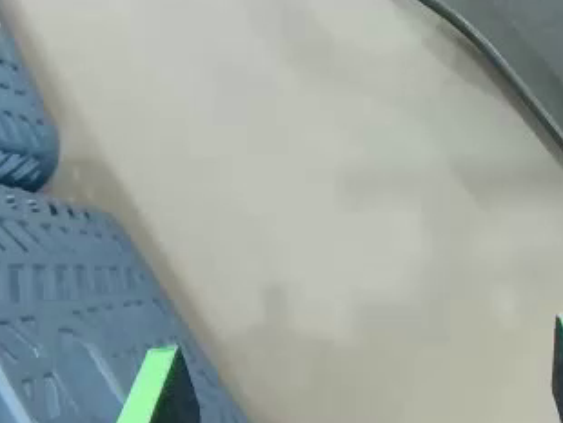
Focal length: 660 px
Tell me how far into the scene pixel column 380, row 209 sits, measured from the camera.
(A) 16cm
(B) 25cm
(B)

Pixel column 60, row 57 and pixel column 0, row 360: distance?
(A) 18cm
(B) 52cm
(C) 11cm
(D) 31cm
(A)

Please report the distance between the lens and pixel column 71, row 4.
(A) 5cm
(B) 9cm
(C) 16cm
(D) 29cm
(D)

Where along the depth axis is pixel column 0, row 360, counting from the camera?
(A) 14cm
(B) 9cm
(A)

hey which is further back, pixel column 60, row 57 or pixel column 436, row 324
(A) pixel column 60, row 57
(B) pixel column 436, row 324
(A)

